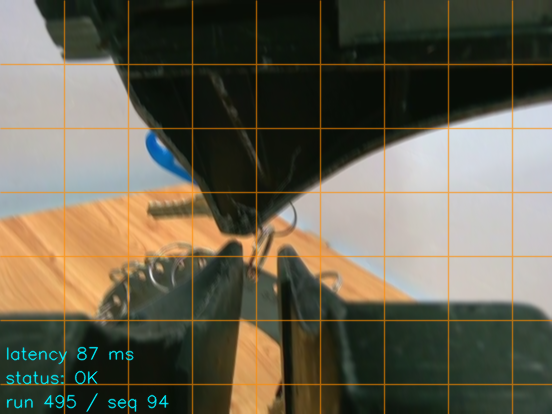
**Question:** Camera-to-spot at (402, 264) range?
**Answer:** 0.706 metres.

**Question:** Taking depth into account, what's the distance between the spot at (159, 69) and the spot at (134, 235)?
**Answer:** 0.555 metres.

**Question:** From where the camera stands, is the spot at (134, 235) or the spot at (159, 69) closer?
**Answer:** The spot at (159, 69).

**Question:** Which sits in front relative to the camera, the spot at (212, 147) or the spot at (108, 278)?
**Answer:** The spot at (212, 147).

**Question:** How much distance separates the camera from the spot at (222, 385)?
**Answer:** 0.098 metres.

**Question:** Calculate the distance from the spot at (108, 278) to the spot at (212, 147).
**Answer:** 0.441 metres.

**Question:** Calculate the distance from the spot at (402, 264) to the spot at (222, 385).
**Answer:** 0.663 metres.

